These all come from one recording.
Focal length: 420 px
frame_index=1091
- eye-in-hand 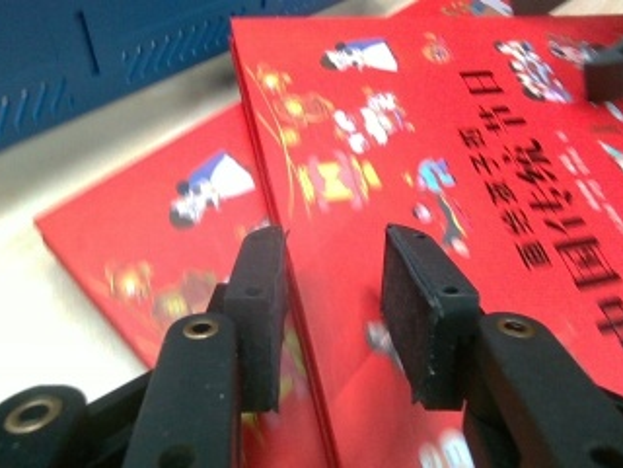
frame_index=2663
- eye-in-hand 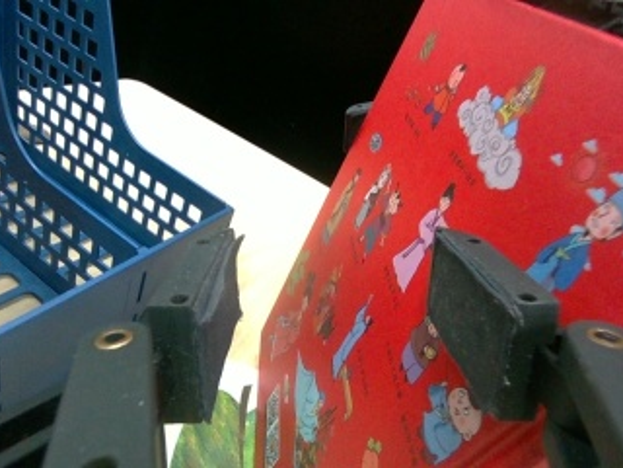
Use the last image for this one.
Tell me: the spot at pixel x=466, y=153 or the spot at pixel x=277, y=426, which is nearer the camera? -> the spot at pixel x=466, y=153
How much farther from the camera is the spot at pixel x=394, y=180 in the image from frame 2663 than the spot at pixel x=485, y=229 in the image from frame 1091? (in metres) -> 0.067 m
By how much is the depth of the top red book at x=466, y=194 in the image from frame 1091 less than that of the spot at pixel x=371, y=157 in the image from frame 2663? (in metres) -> 0.090 m
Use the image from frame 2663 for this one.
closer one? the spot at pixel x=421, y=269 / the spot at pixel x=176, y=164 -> the spot at pixel x=421, y=269
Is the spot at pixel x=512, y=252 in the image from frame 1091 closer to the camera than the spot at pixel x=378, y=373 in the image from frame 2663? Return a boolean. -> true
